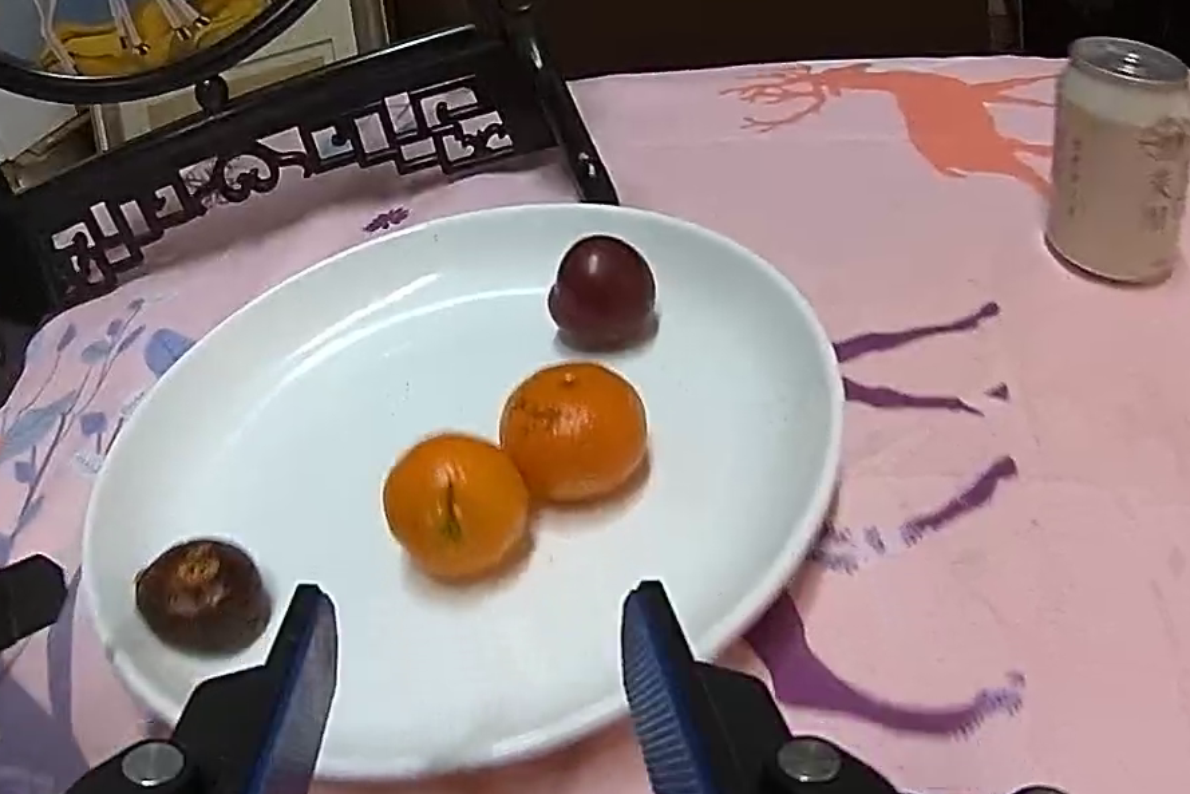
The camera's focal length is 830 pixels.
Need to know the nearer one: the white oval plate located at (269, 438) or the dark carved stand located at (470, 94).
white oval plate
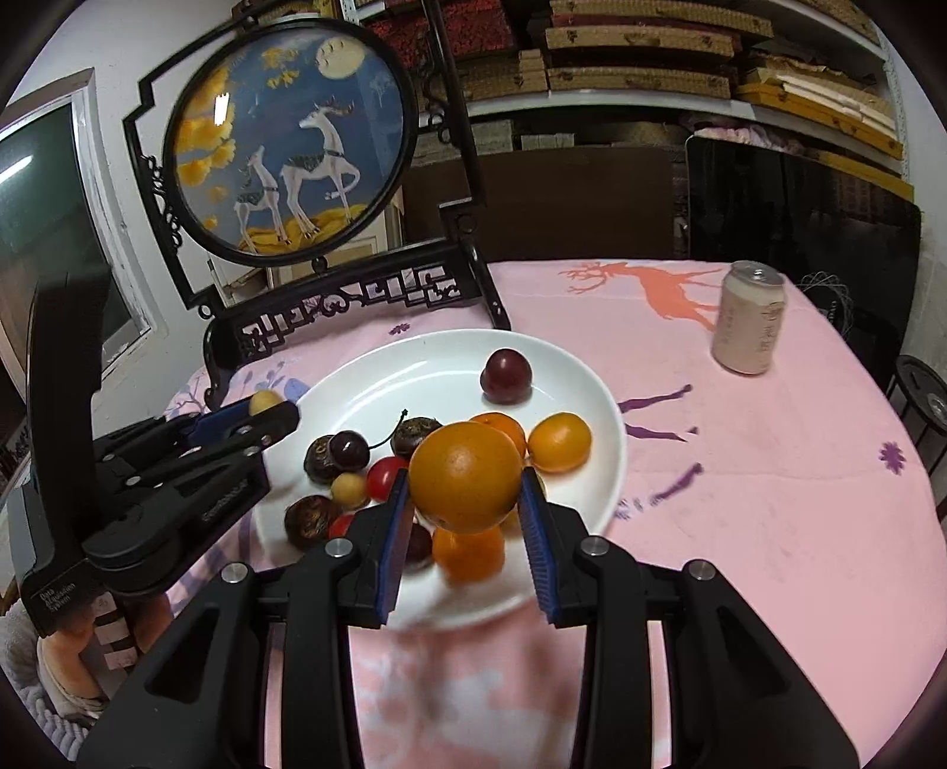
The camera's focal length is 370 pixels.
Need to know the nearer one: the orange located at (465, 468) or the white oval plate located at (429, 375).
orange
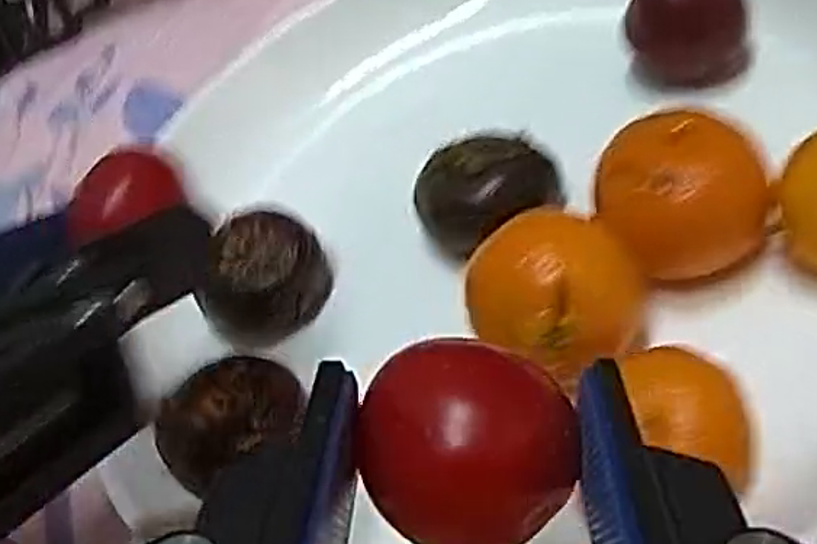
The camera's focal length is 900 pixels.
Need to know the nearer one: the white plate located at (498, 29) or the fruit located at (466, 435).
fruit
